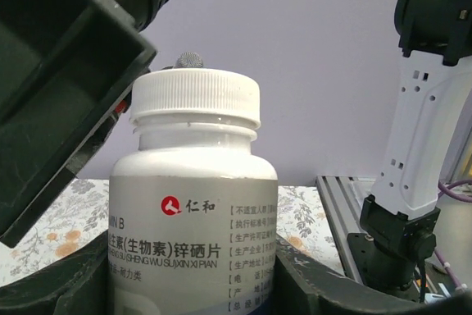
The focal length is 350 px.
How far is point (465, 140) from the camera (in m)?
0.710
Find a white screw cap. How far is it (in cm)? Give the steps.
Location: (175, 91)
Opposite edges: (132, 95), (259, 98)
Apparent size = sqrt((259 - 132)**2 + (98 - 95)**2) = 127 px
Physical size ~ 3.6 cm
Distance from the camera = focal length * physical size / apparent size = 350 * 3.6 / 127 = 9.9 cm
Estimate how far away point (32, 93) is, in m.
0.111
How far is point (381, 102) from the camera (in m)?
0.720
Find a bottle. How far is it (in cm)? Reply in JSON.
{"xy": [192, 188], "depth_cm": 8.4}
